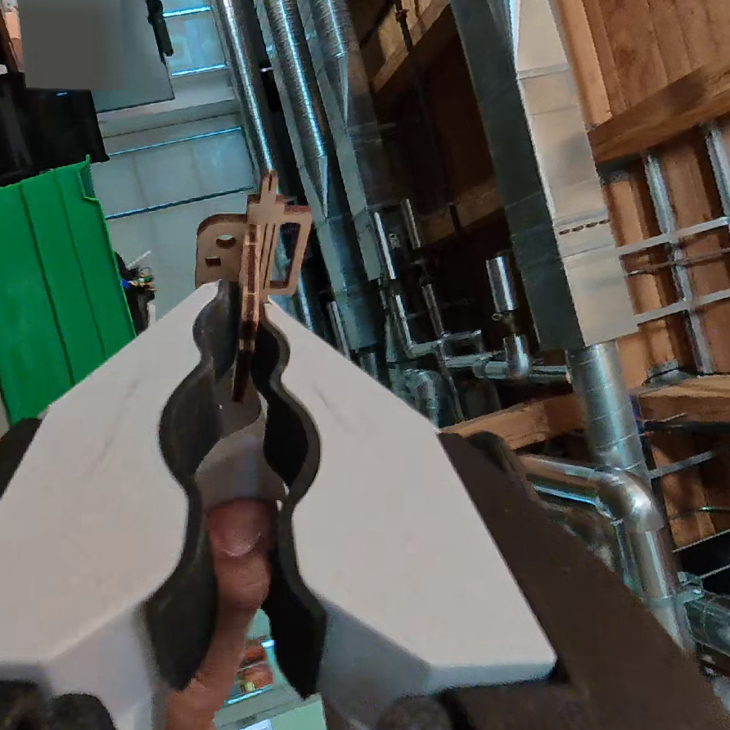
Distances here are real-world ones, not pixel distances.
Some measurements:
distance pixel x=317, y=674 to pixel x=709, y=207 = 3.596 meters
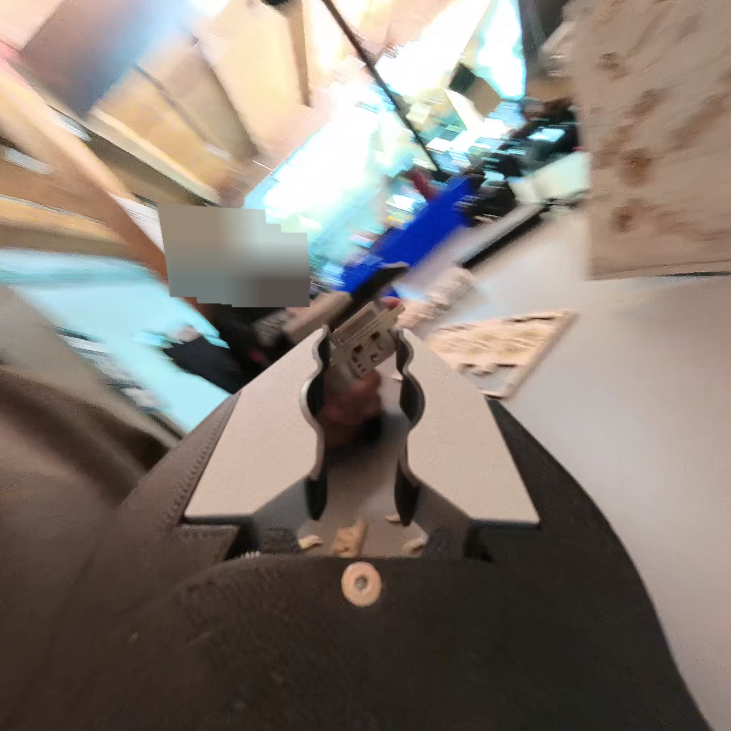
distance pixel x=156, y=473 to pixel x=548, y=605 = 0.077 meters
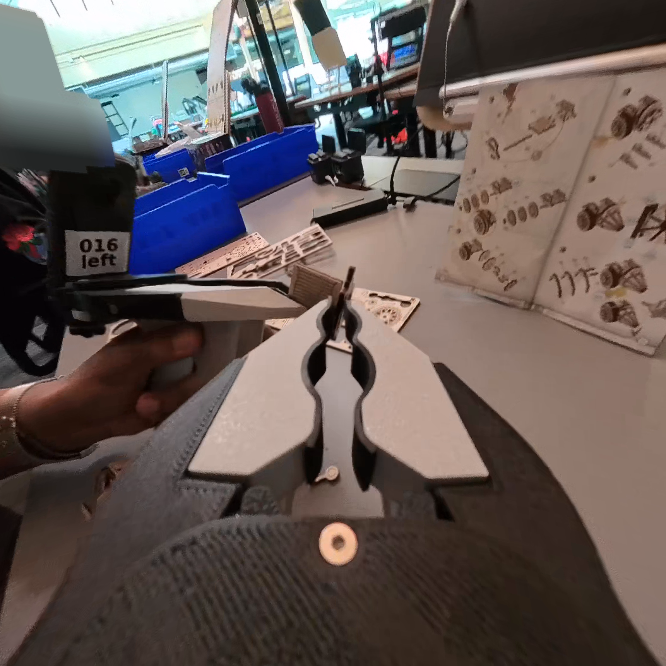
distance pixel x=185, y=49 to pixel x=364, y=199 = 6.444 meters
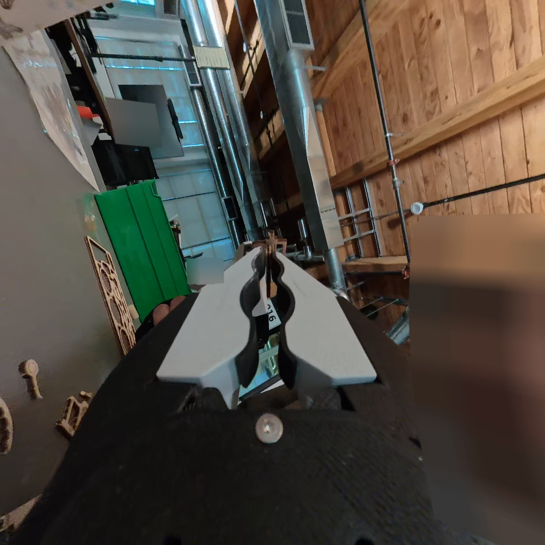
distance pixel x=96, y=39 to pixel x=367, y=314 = 7.519 meters
